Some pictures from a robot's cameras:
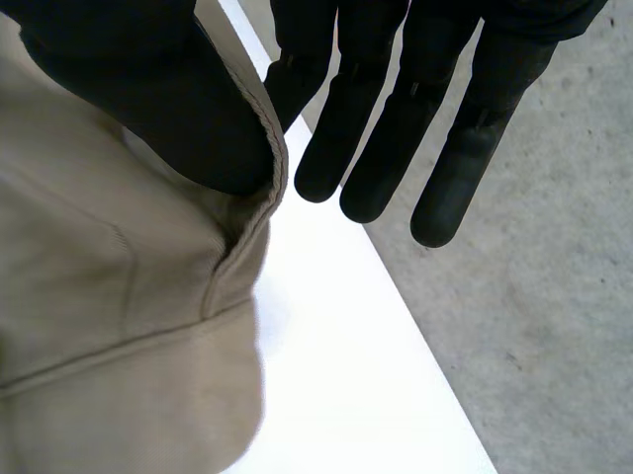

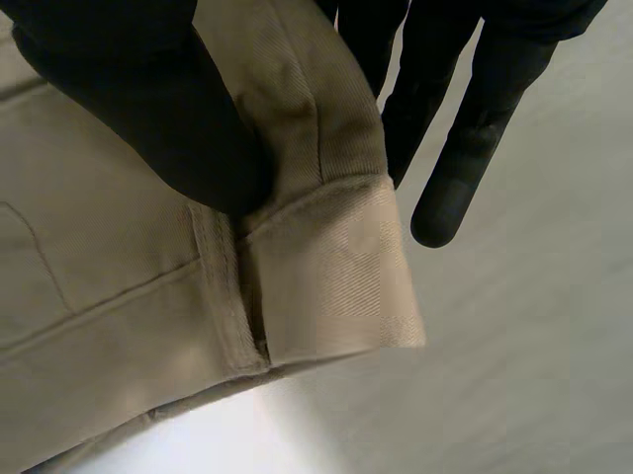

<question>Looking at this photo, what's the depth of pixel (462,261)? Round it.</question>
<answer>Approximately 54cm.</answer>
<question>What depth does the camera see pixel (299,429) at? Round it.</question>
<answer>Approximately 50cm.</answer>
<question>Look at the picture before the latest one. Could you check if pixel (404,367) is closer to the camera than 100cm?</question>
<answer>Yes.</answer>
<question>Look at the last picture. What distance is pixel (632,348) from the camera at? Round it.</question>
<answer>Approximately 50cm.</answer>
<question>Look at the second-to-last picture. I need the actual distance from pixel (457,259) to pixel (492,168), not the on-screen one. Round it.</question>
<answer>Approximately 15cm.</answer>
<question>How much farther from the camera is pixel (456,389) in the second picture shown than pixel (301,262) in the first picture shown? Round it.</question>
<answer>7cm.</answer>
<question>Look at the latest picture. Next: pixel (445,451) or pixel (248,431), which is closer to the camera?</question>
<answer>Pixel (248,431).</answer>
